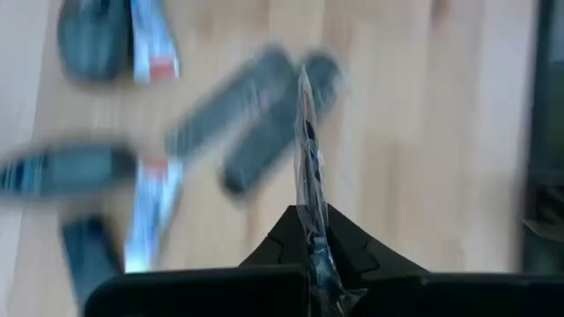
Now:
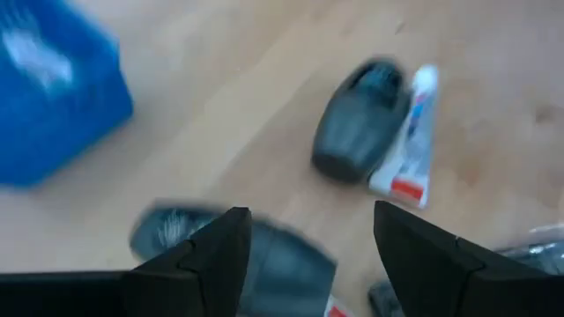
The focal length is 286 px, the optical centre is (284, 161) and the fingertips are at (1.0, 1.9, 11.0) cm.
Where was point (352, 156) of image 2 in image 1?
[94, 65]
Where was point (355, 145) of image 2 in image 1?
[94, 56]
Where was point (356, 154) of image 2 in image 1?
[98, 61]
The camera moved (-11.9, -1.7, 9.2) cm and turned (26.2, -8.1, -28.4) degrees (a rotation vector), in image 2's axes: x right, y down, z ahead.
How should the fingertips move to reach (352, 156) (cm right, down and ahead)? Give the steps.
In image 1: (94, 65)
Lens distortion: small
Without the rotation = (94, 65) rotated by (-26.2, 8.1, 28.4) degrees = (188, 139)
Shift in x = 188 - 352 = -164 px
Pixels from centre = 188 - 284 = -96 px
Depth = (focal length × move right - pixels from centre × move ahead) / shift = (286 × (-11.9) - (-96) × 9.2) / (-164) = (-3403.4 - (-883.2)) / (-164) = -2520.2 / (-164) = 15.4 cm
Right of the camera = (x - centre x) × depth / focal length = (352 - 284) × 15.4 / 286 = 3.7 cm
Down from the camera = (y - centre y) × depth / focal length = (156 - 161) × 15.4 / 286 = -0.3 cm
Offset = (right, down, depth) - fingertips = (3.7, -0.3, 15.4) - (1.0, 1.9, 11.0) = (2.7, -2.2, 4.4) cm
Between the fingers? no
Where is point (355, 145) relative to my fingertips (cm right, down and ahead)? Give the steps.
In image 1: (94, 56)
Lens distortion: small
Without the rotation = (94, 56) rotated by (-26.2, 8.1, 28.4) degrees = (193, 134)
Shift in x = 193 - 355 = -162 px
Pixels from centre = 193 - 284 = -91 px
Depth = (focal length × move right - pixels from centre × move ahead) / shift = (286 × (-11.9) - (-91) × 9.2) / (-162) = (-3403.4 - (-837.2)) / (-162) = -2566.2 / (-162) = 15.8 cm
Right of the camera = (x - centre x) × depth / focal length = (355 - 284) × 15.8 / 286 = 3.9 cm
Down from the camera = (y - centre y) × depth / focal length = (145 - 161) × 15.8 / 286 = -0.9 cm
Offset = (right, down, depth) - fingertips = (3.9, -0.9, 15.8) - (1.0, 1.9, 11.0) = (2.9, -2.8, 4.8) cm
Between the fingers? no
